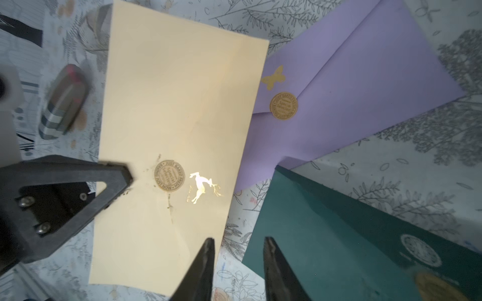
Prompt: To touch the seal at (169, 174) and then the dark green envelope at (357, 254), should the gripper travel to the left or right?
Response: right

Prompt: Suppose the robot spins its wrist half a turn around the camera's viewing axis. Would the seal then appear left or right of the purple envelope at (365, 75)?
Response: right

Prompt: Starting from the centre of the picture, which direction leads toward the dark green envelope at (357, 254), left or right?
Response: right

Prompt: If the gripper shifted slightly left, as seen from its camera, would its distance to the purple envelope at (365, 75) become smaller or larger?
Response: larger

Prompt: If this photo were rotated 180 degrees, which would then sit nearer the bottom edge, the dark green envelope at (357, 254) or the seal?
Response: the seal

